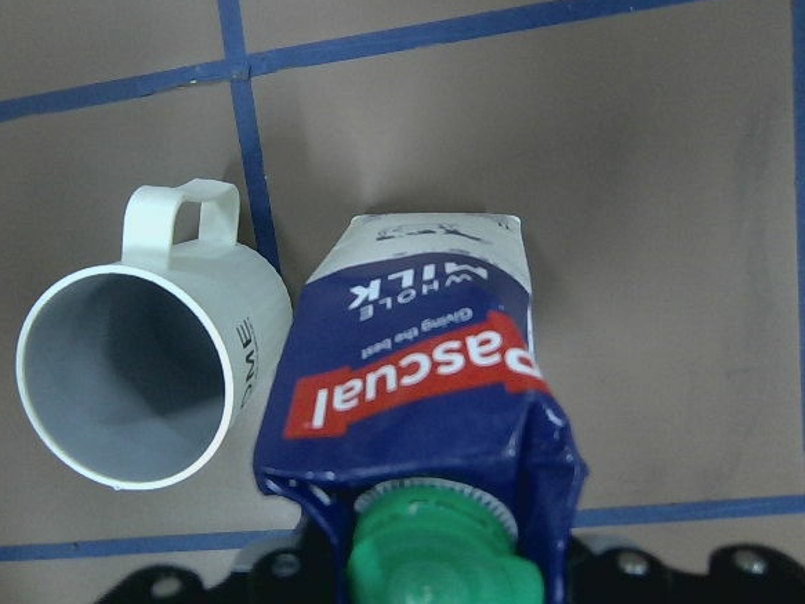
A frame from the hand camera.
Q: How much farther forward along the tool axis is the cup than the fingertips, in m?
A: Moving straight along its axis, the tool tip reaches the level of the cup after 0.146 m.
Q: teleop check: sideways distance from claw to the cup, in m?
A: The lateral shift required before the jaws line up with the cup is 0.116 m left.
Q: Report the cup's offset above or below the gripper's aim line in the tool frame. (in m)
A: The tool-frame vertical offset from the gripper line to the cup comes out to 0.005 m up.
